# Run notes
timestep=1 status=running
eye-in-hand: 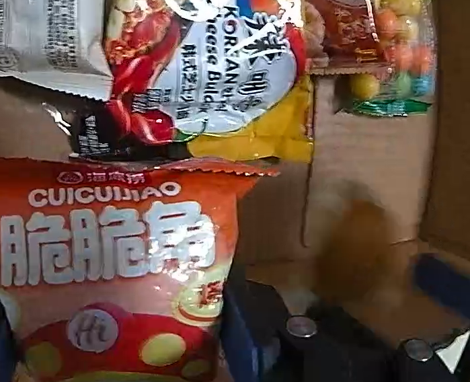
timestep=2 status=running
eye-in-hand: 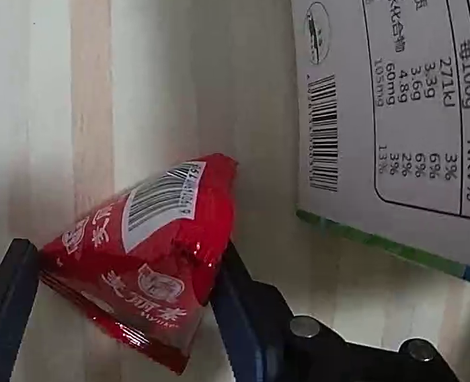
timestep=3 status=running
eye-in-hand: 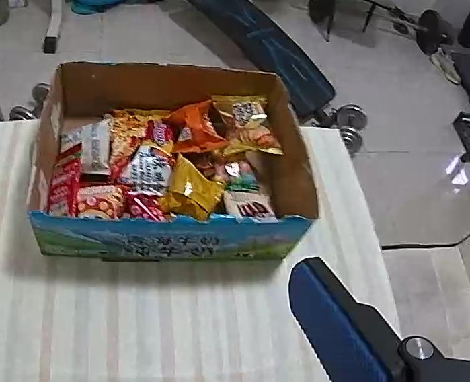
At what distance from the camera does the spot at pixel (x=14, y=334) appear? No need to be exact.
Around 17 in
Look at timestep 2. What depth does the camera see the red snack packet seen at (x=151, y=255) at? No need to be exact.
Around 4 in
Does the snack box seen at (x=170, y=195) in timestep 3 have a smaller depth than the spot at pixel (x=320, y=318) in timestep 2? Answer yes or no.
No
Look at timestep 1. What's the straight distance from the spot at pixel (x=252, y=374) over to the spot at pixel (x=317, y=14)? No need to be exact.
Around 7 in
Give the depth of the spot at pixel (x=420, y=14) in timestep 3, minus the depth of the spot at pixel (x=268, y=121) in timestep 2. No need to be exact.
102 in
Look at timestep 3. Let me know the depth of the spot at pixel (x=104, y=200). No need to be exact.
Around 19 in
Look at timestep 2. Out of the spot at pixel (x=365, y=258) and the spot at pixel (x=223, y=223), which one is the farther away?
The spot at pixel (x=365, y=258)
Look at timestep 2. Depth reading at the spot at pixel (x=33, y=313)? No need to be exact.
Around 5 in
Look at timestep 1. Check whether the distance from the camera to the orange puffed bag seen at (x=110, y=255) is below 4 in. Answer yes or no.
Yes
